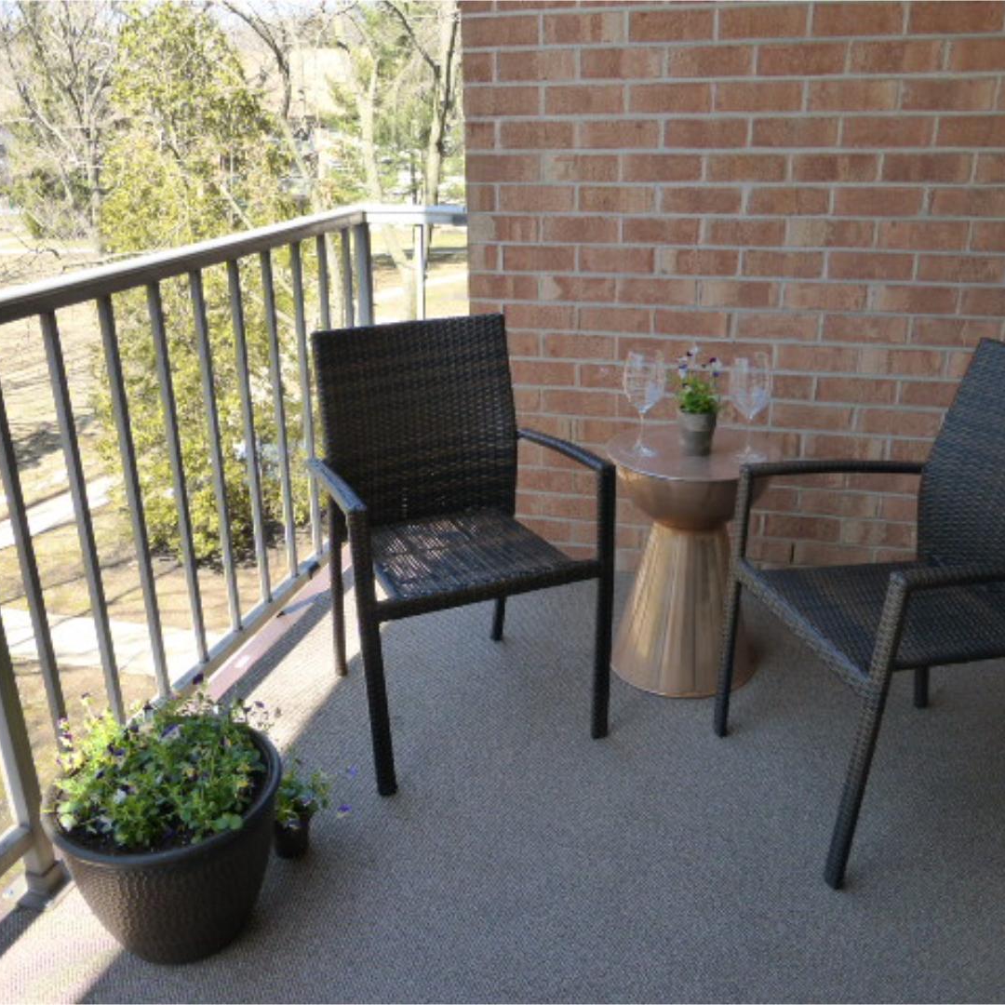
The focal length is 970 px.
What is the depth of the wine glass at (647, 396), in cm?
223.1
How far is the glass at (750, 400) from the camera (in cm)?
218.6
